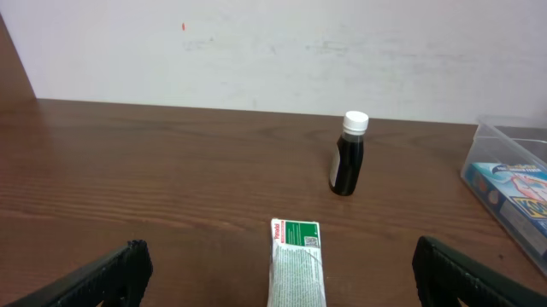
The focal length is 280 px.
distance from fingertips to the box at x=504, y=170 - 17 inches.
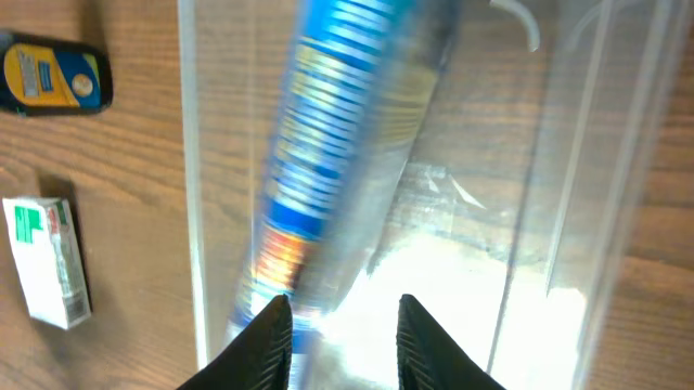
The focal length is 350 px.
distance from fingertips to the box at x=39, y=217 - 13 inches.
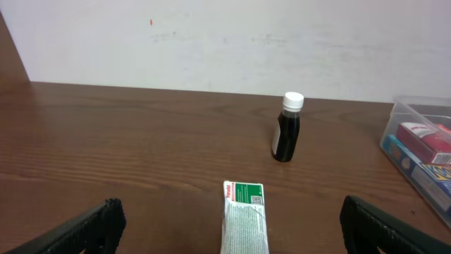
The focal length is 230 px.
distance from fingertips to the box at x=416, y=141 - 16 inches.
